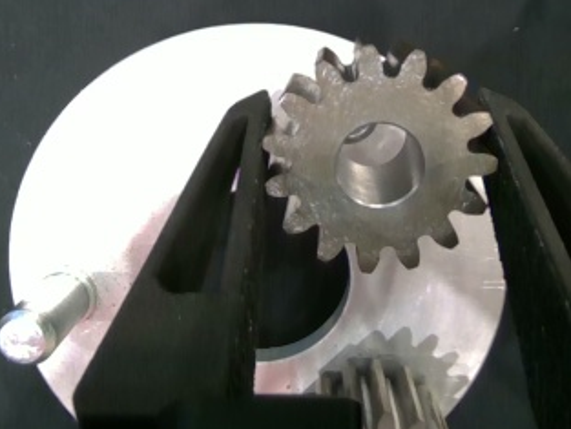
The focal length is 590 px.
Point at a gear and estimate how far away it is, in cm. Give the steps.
Position in the image: (384, 198)
Edges: (275, 161), (477, 153)
Size in the image = √((477 - 275)² + (161 - 153)²) = 202 px
True size ≈ 3.5 cm
Depth = focal length · true size / size in the image = 590 · 3.5 / 202 = 10.2 cm
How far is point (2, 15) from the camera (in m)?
0.16
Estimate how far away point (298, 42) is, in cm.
15.4
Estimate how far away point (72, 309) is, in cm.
15.5
